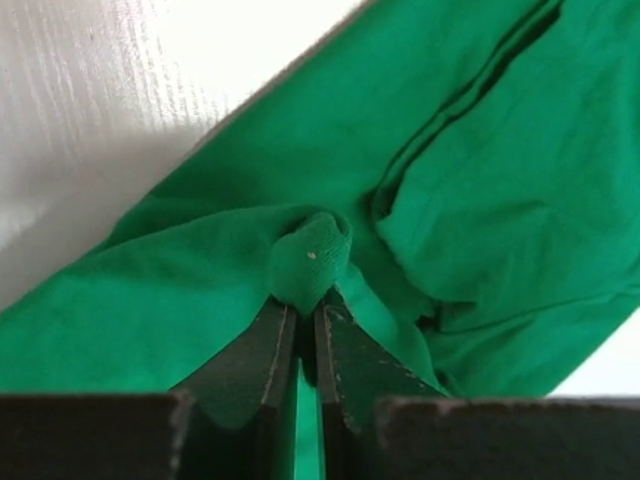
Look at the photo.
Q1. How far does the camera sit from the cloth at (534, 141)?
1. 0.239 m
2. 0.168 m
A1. 1.

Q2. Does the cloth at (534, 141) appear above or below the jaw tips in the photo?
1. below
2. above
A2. 2.

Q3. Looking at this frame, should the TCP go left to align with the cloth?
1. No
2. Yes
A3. 1.

